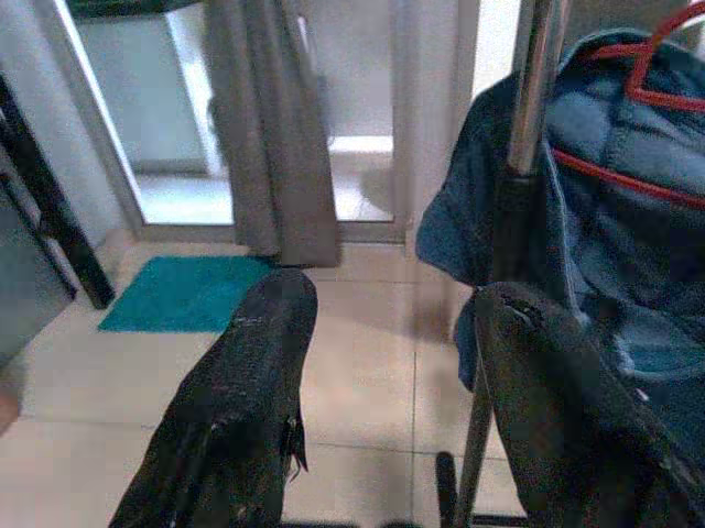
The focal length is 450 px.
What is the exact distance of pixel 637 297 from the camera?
11.93 inches

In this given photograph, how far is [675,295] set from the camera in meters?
0.291

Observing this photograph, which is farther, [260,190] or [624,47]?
[260,190]

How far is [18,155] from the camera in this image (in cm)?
99.0

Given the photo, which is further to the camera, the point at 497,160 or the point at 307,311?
the point at 497,160

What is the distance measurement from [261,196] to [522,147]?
935 mm

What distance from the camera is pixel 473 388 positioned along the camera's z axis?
0.472 metres

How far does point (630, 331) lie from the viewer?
30.4 cm

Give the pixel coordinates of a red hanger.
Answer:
[637,88]

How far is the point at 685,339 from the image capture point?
0.967 feet

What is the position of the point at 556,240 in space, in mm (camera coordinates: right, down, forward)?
(131, -16, 291)

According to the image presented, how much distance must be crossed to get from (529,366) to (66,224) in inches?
50.39

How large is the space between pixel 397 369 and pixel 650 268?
0.792m

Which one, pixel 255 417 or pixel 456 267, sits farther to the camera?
pixel 456 267

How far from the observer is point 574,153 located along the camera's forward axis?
0.302 meters

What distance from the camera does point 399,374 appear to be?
1.029m

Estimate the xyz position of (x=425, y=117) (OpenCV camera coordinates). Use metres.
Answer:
(0.176, -0.371, 1.127)

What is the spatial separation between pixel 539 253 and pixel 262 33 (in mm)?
852
